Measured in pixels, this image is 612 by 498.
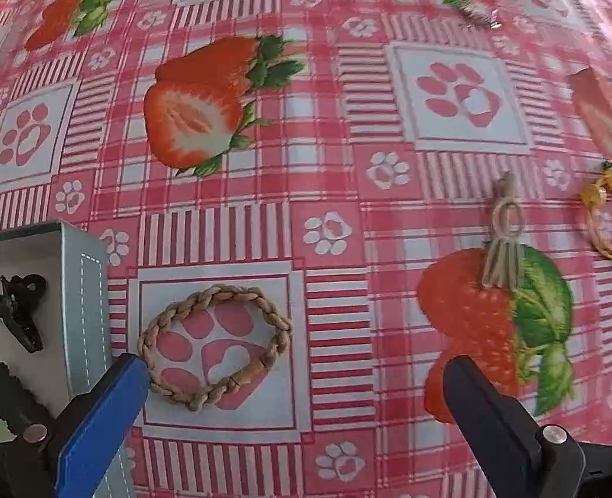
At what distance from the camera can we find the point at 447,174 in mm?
155

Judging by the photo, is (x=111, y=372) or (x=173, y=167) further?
(x=173, y=167)

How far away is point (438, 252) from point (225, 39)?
0.159m

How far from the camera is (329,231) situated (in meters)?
0.148

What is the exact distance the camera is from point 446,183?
154 millimetres

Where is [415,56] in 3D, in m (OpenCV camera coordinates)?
(0.061, -0.106, 0.172)

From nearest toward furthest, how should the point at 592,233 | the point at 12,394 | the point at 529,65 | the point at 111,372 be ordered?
the point at 111,372, the point at 12,394, the point at 592,233, the point at 529,65

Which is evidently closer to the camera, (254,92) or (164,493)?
(164,493)

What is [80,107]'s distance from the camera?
166 millimetres

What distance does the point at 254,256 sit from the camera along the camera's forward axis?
14.6 centimetres

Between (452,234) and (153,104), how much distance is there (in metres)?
0.159

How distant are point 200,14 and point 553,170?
223 millimetres

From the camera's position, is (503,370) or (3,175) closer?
(503,370)

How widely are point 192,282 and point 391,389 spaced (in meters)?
0.092

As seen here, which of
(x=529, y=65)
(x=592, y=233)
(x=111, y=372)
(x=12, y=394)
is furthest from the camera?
(x=529, y=65)

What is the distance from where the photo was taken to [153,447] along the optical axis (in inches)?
4.97

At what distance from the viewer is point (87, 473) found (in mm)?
62

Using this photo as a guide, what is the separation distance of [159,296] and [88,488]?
0.294 feet

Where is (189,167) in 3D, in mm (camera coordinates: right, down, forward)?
(-53, -37, 155)

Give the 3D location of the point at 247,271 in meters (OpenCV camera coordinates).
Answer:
(-0.024, 0.009, 0.144)

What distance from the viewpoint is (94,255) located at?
13.3 cm

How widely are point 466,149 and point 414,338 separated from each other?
0.306 feet

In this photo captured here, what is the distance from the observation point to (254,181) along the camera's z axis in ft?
0.503
